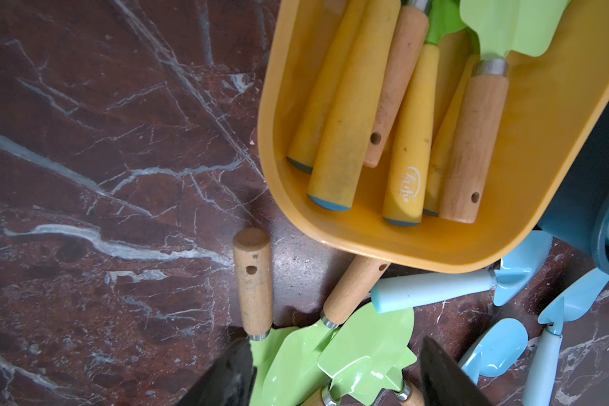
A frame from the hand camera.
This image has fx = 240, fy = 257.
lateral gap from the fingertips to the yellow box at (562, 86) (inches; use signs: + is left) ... -5
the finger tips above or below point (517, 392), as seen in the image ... above
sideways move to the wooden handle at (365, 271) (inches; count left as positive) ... -1
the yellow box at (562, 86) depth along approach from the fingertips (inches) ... 4
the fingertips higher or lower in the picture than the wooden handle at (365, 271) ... lower
